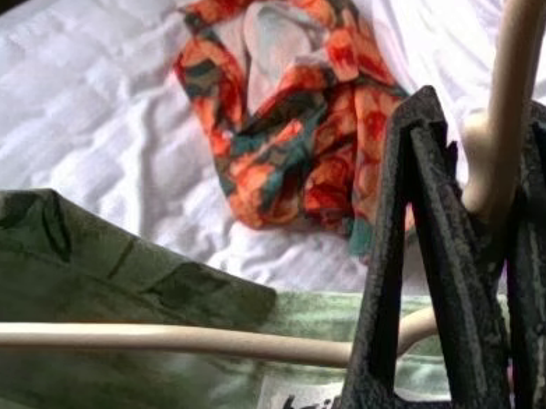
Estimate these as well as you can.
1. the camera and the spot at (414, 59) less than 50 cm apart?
No.
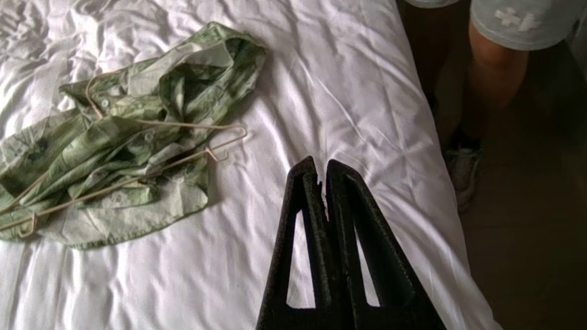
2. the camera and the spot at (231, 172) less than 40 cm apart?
No.
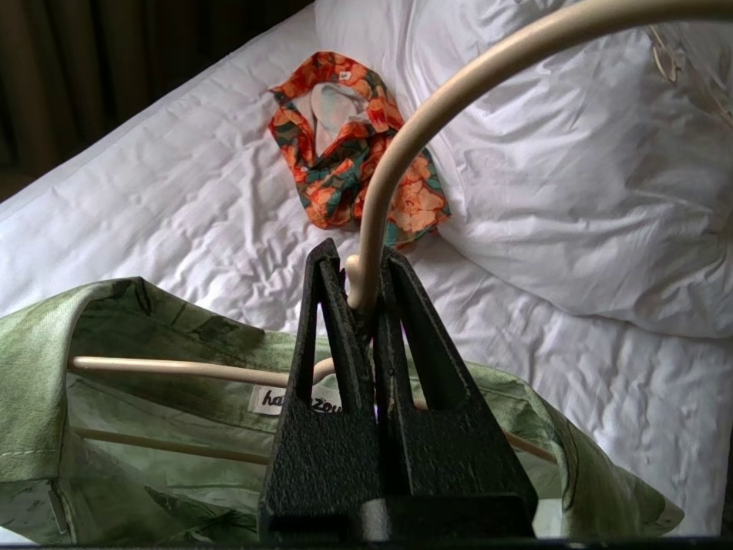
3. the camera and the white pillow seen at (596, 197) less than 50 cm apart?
No.
